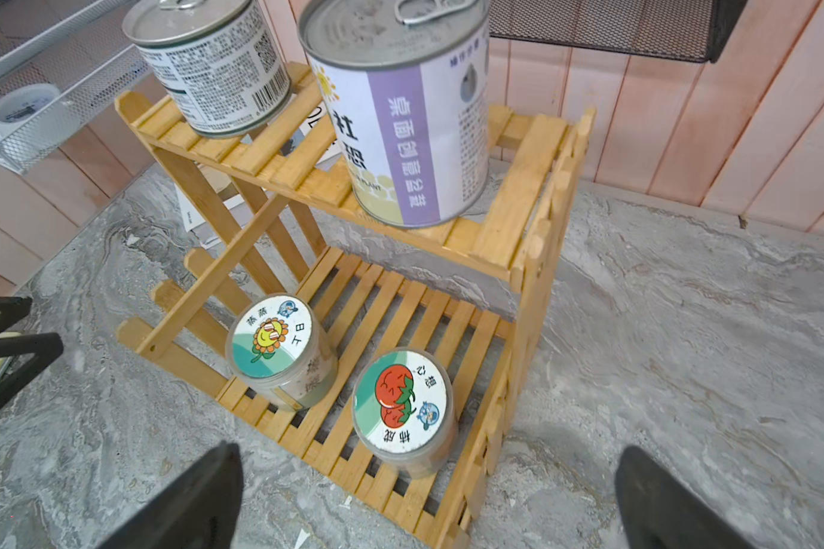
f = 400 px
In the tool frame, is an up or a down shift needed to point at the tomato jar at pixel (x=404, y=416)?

In the end effector's frame, pointing straight at the tomato jar at pixel (x=404, y=416) requires the gripper to move down.

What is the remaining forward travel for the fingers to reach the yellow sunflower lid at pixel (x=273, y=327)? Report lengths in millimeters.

Around 240 mm forward.

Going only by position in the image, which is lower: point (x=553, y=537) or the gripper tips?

In the image, point (x=553, y=537) appears lower than the gripper tips.

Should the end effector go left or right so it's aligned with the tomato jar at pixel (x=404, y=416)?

The tomato jar at pixel (x=404, y=416)? left.

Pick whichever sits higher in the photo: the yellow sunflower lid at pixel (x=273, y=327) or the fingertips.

The yellow sunflower lid at pixel (x=273, y=327) is higher in the photo.

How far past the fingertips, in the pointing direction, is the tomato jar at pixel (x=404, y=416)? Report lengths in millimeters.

164 mm forward.

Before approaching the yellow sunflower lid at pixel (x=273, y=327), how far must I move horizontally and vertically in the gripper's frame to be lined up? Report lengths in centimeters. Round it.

Go 15 cm to the left and 15 cm down.

